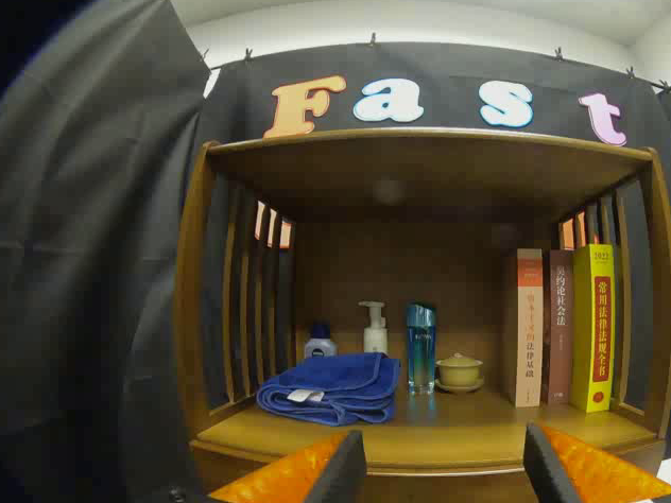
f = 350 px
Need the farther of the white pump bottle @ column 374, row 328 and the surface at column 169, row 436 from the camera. the surface at column 169, row 436
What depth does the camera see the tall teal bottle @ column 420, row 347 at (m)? 0.579 m
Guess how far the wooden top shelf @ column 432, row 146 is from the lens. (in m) 0.383 m
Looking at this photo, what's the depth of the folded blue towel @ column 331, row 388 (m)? 0.434 m
